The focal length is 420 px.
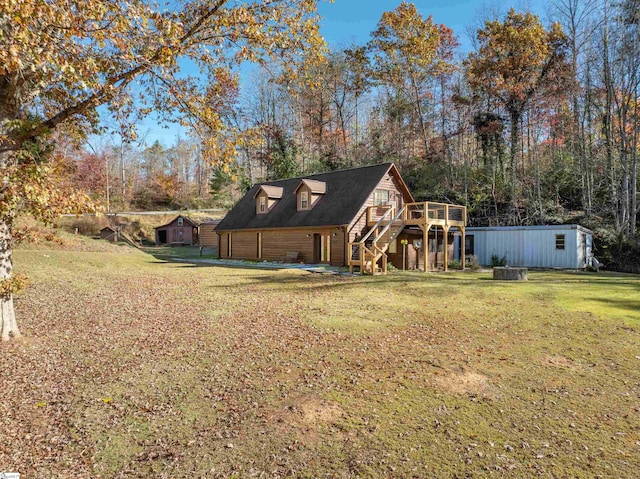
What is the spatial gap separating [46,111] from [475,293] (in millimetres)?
12904

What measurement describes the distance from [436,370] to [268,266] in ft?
61.6

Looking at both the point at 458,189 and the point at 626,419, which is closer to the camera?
the point at 626,419

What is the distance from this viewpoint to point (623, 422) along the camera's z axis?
5328 mm

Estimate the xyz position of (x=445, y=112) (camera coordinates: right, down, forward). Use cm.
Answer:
(1115, -1128, 3691)

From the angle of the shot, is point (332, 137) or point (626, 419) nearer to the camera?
point (626, 419)

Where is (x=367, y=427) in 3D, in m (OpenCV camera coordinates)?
(0.59, 2.34, 5.18)

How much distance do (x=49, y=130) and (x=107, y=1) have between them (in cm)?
260

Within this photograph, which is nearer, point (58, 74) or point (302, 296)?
point (58, 74)

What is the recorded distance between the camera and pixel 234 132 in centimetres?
894

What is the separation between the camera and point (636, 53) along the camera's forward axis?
80.7 feet

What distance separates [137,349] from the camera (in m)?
8.01

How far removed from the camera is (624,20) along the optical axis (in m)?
24.7

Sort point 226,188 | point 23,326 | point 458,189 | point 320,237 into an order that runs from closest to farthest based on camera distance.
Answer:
point 23,326
point 320,237
point 458,189
point 226,188

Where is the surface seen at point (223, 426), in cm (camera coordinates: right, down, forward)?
(-121, 235, 521)

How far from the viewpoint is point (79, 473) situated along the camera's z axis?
169 inches

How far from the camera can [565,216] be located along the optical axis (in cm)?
2912

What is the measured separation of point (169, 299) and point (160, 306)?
3.49 ft

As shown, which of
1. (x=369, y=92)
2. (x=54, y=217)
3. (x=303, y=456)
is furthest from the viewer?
(x=369, y=92)

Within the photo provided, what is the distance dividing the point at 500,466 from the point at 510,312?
24.8 feet

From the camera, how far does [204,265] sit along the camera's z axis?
1022 inches

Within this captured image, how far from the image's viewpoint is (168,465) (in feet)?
14.5

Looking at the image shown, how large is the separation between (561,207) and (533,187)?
2.57 m
